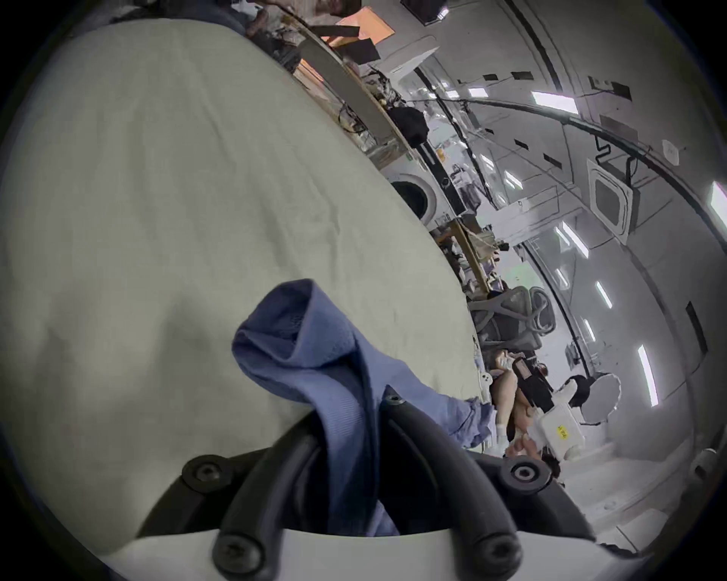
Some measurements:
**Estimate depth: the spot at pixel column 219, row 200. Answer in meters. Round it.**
0.18m

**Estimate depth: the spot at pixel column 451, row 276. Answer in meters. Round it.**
1.24m

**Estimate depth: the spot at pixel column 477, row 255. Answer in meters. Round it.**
1.63m

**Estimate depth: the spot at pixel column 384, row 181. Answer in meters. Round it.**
0.87m

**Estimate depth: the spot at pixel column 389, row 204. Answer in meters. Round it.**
0.71m

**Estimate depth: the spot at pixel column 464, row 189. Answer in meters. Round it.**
2.31m

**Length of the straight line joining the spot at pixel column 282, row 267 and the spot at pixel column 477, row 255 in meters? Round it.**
1.77m

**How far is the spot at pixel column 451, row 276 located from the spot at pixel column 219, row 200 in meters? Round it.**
1.26m

